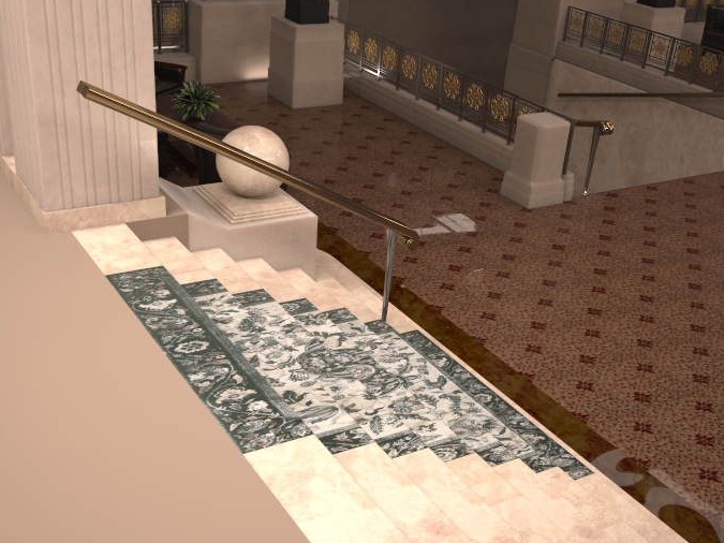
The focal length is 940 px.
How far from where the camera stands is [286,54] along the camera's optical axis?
11.7 meters

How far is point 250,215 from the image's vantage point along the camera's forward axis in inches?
253

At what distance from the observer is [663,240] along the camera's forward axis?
8.77m

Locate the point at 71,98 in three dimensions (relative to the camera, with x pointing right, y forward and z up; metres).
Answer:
(-1.63, 5.42, 0.97)

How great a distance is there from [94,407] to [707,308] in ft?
17.3

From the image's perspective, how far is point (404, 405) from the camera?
16.2 ft

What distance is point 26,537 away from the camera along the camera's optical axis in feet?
10.8

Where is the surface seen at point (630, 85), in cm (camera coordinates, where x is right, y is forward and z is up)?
(392, 1406, 270)

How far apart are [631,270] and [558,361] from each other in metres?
1.86

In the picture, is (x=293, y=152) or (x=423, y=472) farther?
(x=293, y=152)

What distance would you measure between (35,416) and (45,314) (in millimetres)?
911

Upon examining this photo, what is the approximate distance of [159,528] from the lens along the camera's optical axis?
11.1 ft

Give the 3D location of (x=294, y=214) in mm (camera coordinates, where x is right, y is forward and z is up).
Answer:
(-464, 6550, 389)

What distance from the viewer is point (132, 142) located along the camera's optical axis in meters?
5.70

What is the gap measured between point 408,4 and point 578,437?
1788cm

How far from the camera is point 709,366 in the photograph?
22.0 feet

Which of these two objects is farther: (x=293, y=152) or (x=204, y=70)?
(x=204, y=70)

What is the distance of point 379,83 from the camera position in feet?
39.8

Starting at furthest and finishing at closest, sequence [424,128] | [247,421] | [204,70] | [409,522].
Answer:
[204,70]
[424,128]
[247,421]
[409,522]

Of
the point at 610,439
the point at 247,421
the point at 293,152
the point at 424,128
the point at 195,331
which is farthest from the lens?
the point at 424,128

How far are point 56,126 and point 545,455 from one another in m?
3.30

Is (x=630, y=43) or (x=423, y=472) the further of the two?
(x=630, y=43)

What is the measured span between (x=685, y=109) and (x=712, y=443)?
331 inches
